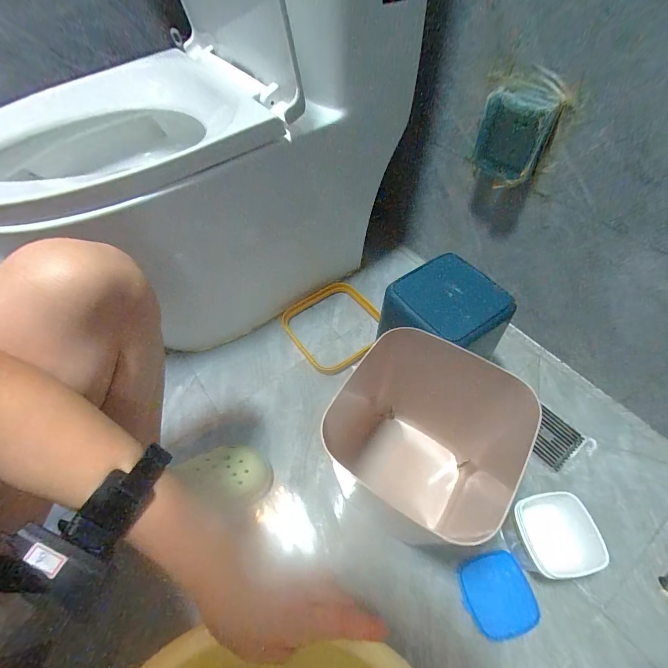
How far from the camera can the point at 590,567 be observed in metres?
0.432

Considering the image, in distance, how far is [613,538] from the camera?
526mm

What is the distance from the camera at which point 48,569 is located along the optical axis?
8.93 inches

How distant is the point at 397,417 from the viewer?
2.076 ft

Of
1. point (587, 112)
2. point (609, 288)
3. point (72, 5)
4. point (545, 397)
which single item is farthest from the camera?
point (72, 5)

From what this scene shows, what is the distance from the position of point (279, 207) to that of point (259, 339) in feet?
0.947

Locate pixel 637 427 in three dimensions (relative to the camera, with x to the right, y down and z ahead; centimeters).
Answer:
(57.0, 17.6, 63.6)

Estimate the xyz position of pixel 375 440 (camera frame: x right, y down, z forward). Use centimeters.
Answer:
(7.7, 19.9, 63.6)

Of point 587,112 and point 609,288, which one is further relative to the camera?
point 609,288

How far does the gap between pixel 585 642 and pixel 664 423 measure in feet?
1.294

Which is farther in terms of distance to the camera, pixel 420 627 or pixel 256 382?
pixel 256 382

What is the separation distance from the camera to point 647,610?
0.478m

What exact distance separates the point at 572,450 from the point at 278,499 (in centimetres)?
53.3

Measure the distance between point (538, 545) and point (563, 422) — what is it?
0.264 m

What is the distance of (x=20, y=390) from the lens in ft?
0.777

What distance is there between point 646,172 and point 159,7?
3.060 feet

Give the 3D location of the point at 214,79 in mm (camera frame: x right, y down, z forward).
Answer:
(-207, -441, 586)

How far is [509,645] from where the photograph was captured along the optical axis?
0.454 metres

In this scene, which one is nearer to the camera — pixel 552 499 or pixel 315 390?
pixel 552 499

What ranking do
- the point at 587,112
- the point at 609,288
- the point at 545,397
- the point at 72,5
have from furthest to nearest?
1. the point at 72,5
2. the point at 545,397
3. the point at 609,288
4. the point at 587,112

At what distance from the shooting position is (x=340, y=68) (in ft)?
1.631

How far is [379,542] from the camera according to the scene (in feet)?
1.787

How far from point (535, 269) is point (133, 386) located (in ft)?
2.308
